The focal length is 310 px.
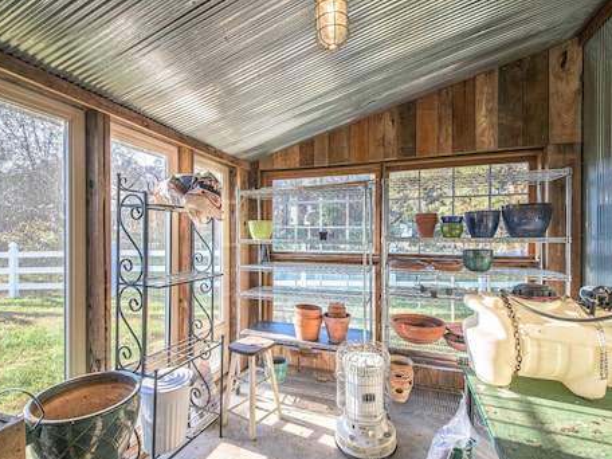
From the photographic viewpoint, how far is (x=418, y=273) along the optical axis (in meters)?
2.22

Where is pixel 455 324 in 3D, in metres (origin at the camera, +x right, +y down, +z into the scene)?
(1.12, 0.71, 2.28)

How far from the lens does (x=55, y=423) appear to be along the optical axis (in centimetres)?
100

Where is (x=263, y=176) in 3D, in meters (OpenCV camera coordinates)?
(-0.43, -0.53, 3.13)

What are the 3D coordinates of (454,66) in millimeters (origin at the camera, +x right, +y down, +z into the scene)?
(1026, -1122, 2177)

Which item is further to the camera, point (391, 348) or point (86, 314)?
point (391, 348)

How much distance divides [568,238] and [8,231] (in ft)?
9.82

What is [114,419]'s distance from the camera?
110 cm

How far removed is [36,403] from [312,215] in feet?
7.30

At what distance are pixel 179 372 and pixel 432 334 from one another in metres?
1.66

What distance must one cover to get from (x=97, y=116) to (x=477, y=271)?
2.43 meters

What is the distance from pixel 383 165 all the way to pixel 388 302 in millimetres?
1179

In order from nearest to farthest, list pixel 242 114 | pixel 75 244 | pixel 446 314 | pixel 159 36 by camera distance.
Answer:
pixel 159 36 < pixel 75 244 < pixel 242 114 < pixel 446 314

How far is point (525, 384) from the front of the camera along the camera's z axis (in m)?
1.15

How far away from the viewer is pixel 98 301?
5.38 ft

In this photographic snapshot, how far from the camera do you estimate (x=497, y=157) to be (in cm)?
244

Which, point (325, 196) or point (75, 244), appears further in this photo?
point (325, 196)

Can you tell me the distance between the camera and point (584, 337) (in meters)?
1.03

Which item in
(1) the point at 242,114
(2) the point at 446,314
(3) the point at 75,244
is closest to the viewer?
(3) the point at 75,244

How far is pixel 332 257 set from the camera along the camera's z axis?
2.87 meters

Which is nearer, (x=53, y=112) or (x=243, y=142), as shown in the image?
(x=53, y=112)

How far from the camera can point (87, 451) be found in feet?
3.44

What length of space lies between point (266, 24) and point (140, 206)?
1122 mm
